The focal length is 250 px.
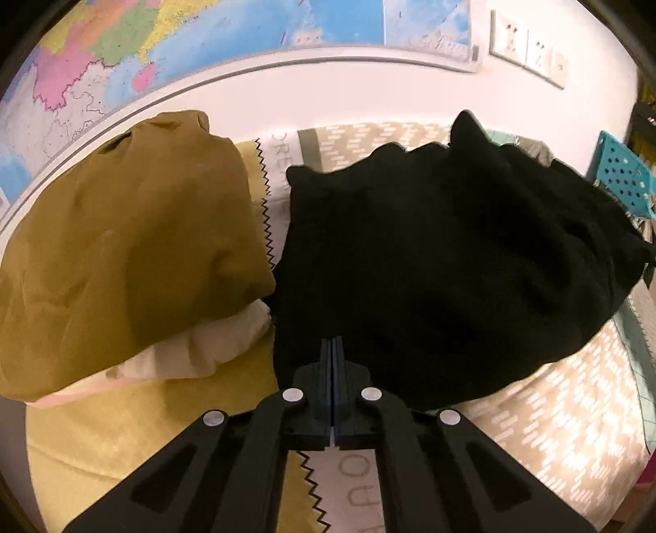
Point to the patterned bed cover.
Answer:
(574,414)

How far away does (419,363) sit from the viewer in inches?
4.97

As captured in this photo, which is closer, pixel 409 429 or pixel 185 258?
pixel 409 429

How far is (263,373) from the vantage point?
149 mm

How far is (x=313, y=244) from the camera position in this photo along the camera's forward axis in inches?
6.60

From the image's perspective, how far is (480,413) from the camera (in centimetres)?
11.7

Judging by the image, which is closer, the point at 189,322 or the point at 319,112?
the point at 189,322

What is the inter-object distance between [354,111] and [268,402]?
31.9 cm

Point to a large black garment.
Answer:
[443,267]

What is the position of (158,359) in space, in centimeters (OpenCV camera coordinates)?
(-9.0, 4.4, 11.2)

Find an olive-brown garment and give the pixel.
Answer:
[122,254]

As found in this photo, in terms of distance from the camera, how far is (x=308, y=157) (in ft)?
0.925

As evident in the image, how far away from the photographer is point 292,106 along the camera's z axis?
0.803 feet

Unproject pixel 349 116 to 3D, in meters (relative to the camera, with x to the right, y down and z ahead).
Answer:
(0.031, -0.203, 0.269)

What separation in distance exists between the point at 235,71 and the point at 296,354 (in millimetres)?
283

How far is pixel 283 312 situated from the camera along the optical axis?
145 millimetres

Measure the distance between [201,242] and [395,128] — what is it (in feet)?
0.957

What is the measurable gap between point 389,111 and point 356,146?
7.1 cm

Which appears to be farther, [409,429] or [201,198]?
[201,198]

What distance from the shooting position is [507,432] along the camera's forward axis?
10.5cm
